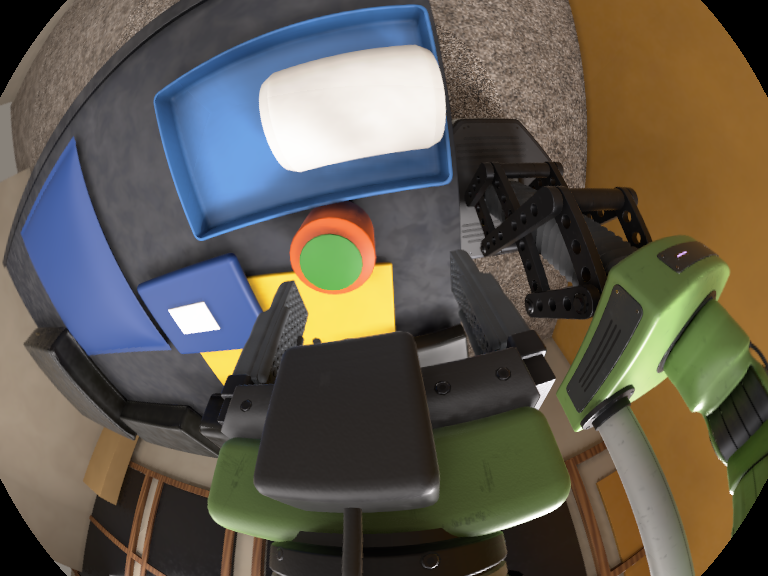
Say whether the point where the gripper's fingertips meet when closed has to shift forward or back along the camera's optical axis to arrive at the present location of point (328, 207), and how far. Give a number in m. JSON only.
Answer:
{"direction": "forward", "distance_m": 0.123}

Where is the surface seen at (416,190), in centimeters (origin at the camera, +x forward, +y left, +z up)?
(31.7, -4.2, 12.6)

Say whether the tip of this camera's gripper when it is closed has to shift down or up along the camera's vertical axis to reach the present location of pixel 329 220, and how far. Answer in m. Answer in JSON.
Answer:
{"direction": "up", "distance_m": 0.066}

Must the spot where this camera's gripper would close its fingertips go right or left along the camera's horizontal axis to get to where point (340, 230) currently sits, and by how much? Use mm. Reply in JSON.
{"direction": "left", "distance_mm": 38}

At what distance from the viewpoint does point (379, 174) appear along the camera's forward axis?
295 millimetres

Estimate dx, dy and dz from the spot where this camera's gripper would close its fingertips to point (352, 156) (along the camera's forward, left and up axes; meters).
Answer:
(0.056, 0.023, 0.118)

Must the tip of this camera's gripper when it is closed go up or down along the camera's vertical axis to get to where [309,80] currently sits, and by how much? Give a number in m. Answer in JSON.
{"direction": "up", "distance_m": 0.160}

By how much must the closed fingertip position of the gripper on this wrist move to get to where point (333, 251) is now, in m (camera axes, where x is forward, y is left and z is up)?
(0.098, 0.045, 0.035)

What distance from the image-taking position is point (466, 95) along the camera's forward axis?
0.802 metres

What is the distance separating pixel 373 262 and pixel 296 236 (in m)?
0.088

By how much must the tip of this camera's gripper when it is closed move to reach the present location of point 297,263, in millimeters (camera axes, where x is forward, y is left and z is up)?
(115, 89, 25)

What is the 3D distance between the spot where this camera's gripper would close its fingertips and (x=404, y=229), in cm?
20.7

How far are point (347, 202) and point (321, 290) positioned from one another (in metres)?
0.113

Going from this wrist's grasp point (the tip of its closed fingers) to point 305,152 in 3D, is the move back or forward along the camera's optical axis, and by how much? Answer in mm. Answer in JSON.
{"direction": "forward", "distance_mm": 33}

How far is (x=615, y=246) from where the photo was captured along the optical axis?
1.070ft

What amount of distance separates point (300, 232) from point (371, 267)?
8.6 centimetres

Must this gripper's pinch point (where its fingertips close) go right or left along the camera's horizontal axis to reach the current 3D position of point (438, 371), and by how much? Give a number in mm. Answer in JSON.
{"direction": "right", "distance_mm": 22}

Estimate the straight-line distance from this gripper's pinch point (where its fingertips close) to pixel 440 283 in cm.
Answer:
26.0

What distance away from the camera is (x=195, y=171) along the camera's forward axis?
0.860ft

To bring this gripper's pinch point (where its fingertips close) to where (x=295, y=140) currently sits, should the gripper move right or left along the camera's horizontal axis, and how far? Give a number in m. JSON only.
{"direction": "left", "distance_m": 0.066}
